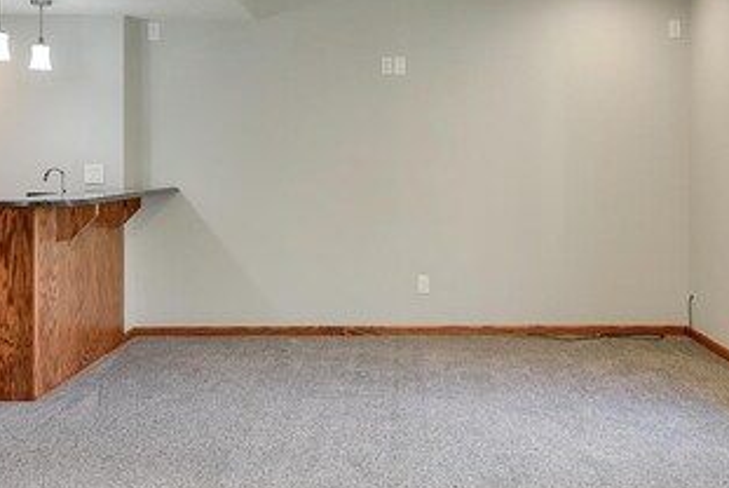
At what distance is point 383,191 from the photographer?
20.7ft

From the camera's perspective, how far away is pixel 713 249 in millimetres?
5711

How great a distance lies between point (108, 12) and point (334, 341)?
2.66 meters

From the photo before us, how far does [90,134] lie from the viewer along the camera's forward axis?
614 centimetres

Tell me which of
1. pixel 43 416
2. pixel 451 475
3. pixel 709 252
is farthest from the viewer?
pixel 709 252

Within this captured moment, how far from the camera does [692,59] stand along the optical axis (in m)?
5.99

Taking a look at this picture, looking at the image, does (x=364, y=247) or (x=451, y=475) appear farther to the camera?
(x=364, y=247)

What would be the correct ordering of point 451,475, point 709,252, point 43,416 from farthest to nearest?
point 709,252, point 43,416, point 451,475

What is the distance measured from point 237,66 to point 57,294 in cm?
208

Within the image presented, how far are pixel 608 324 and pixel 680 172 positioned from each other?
46.7 inches

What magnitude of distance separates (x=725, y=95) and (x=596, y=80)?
38.5 inches

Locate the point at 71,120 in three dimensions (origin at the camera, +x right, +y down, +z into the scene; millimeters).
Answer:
(-1965, -840, 6162)

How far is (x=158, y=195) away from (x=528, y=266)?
2.62 metres

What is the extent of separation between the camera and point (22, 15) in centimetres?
613

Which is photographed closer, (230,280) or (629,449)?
(629,449)

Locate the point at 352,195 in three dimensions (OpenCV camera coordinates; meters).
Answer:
(-0.08, -0.34, 6.33)

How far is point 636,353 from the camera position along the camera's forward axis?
5.67 metres

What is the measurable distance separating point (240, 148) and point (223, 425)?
2.55 m

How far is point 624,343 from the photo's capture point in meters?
5.95

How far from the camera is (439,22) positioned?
243 inches

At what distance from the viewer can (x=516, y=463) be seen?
3.70 meters

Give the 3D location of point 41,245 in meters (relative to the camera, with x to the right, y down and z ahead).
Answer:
(-1.69, 0.00, 4.87)
